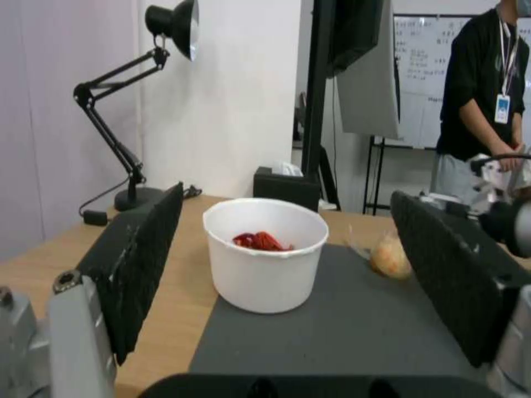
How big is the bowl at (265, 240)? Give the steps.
Physical size ≈ 22.0 cm
Edge pixels: (265, 199), (265, 313)
Size in pixels = 313 - 199 = 114 px
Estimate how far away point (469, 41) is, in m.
1.424
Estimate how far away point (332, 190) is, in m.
1.962
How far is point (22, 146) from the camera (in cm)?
99.4
